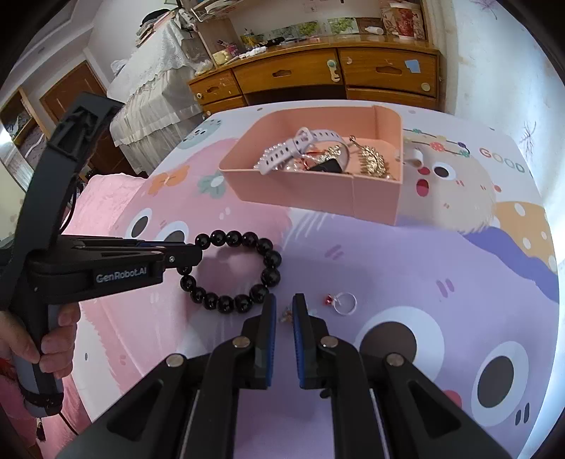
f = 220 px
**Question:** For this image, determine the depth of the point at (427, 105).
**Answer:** I'd say 49.8 centimetres.

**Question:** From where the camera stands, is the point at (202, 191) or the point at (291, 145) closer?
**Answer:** Should be the point at (291, 145).

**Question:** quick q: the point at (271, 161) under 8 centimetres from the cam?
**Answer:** No.

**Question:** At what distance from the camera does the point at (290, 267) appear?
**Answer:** Estimated at 17.4 centimetres.

